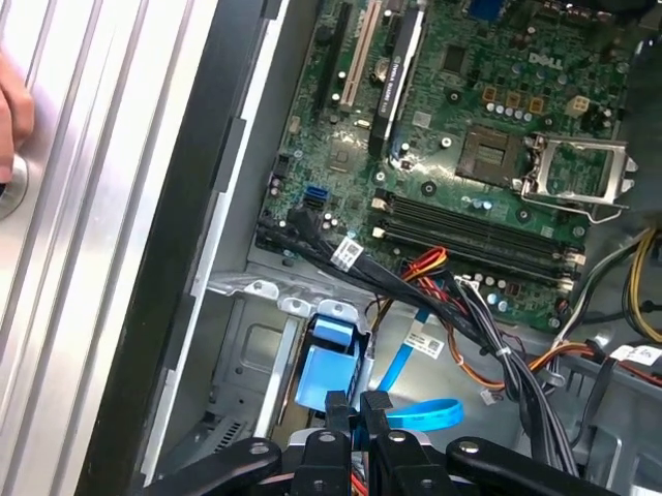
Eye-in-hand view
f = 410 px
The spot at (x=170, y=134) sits 35 centimetres from the camera.
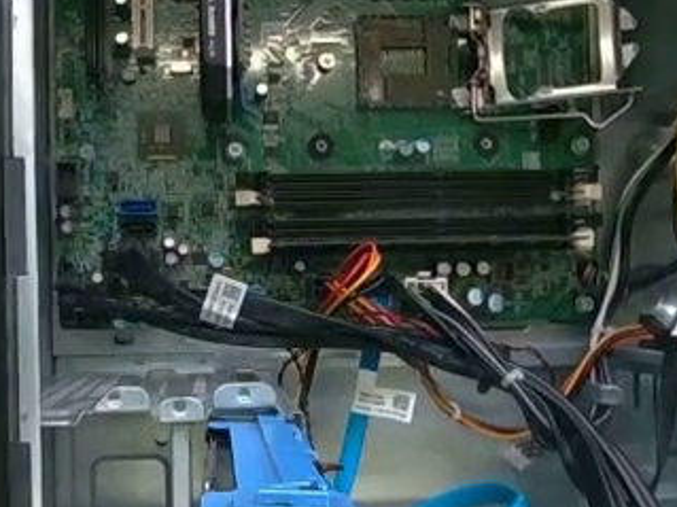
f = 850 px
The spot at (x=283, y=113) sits 38 centimetres from the camera.
